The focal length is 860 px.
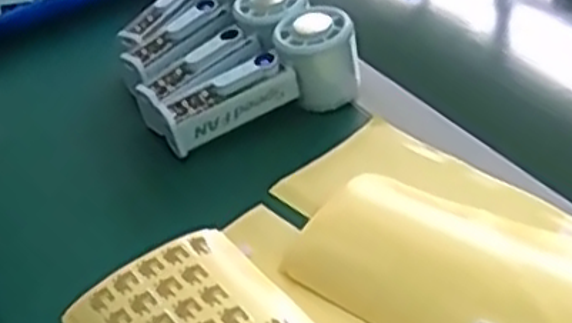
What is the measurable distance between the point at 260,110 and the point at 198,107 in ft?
0.149

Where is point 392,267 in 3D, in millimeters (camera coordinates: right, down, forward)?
(62, 61, 497)

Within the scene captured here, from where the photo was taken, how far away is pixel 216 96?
614 mm

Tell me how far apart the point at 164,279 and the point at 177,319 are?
3.2 centimetres

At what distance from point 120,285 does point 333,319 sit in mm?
127

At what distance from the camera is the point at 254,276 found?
0.505 meters

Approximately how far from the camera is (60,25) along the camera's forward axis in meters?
0.771

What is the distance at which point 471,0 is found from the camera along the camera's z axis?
1086mm

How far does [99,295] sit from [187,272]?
54mm

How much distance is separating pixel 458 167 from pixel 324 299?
0.142m

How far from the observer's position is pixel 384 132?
0.609m

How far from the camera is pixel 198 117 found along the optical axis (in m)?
0.605

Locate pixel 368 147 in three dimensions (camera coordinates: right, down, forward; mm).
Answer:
(57, -9, 601)

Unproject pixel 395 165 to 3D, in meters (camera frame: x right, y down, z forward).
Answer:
(0.074, 0.002, 0.583)

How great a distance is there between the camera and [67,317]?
497 mm

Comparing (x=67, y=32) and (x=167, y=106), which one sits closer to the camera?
(x=167, y=106)

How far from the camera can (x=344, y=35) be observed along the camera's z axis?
0.619 metres

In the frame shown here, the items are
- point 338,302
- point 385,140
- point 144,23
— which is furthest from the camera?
point 144,23

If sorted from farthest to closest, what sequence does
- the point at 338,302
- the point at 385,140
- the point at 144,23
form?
the point at 144,23 → the point at 385,140 → the point at 338,302

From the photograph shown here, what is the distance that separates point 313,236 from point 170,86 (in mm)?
180

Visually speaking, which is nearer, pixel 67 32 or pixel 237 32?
pixel 237 32

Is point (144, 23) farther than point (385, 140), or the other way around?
point (144, 23)

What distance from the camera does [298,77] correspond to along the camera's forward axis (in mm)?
627
